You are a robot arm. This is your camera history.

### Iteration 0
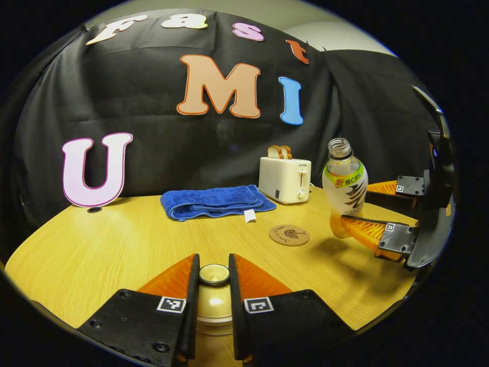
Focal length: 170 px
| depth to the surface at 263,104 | 63.5 cm |
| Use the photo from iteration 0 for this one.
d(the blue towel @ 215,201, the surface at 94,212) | 36.7 cm |
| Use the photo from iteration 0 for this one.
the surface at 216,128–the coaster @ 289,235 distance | 47.7 cm |

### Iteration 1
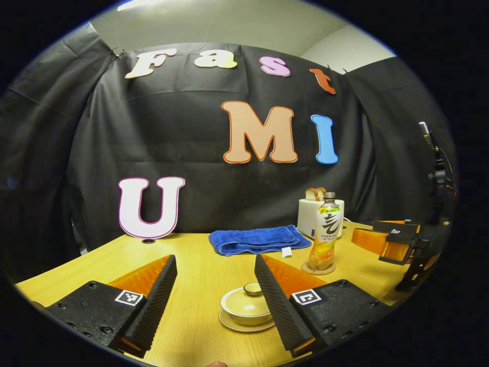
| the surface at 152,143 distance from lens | 57.9 cm |
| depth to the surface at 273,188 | 69.9 cm |
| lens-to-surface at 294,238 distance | 51.4 cm |
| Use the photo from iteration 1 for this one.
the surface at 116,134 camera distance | 51.7 cm |
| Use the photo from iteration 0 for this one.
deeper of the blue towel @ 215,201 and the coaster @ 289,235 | the blue towel |
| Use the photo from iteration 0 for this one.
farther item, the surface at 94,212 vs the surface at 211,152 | the surface at 211,152 |
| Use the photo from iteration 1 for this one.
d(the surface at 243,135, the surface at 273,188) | 28.0 cm |
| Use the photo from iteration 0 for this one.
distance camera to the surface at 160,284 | 7.8 cm |
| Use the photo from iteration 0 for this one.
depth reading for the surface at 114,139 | 40.8 cm |
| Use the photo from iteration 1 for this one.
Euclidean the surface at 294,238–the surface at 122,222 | 64.1 cm |
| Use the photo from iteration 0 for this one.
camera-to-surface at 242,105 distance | 58.7 cm |
